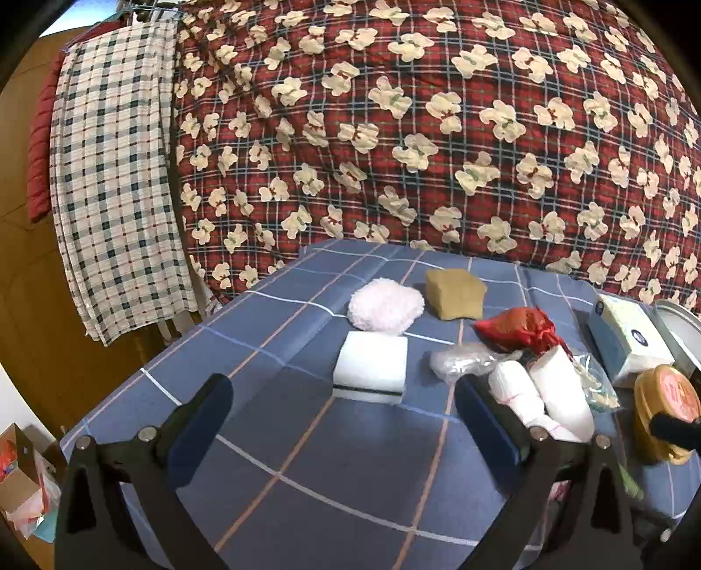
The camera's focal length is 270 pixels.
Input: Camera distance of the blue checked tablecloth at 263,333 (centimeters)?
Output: about 27.3 centimeters
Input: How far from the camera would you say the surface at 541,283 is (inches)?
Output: about 14.2 inches
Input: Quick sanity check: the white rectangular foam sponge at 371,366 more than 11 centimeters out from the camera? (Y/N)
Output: Y
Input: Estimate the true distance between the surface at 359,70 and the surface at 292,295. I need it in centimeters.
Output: about 40.9 centimeters
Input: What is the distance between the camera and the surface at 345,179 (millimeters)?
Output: about 485 millimeters
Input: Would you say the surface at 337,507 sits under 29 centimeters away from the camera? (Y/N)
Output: Y
